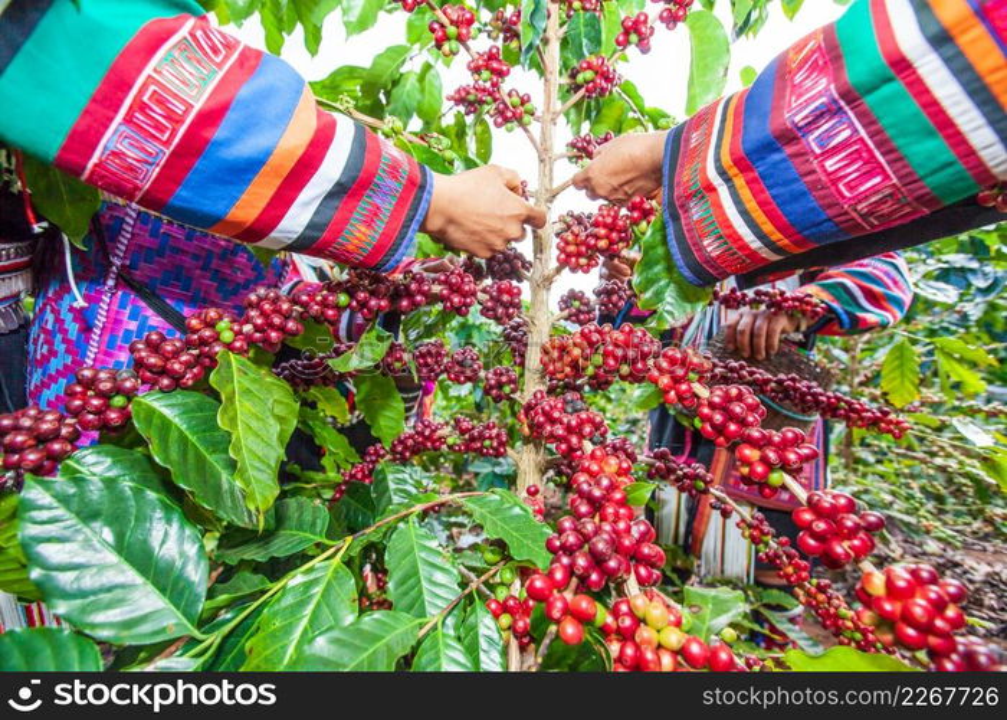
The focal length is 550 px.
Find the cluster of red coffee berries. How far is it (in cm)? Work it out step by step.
Location: (810, 398)
Endpoints: (714, 365), (908, 429)
Apparent span = √((908 − 714)² + (429 − 365)²) = 204 px
Real span ≈ 25.8 cm
Depth = focal length × real span ÷ apparent span = 550 × 25.8 ÷ 204 = 69.6 cm
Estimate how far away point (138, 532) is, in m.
0.395
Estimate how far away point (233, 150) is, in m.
0.473
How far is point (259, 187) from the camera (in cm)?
49.2
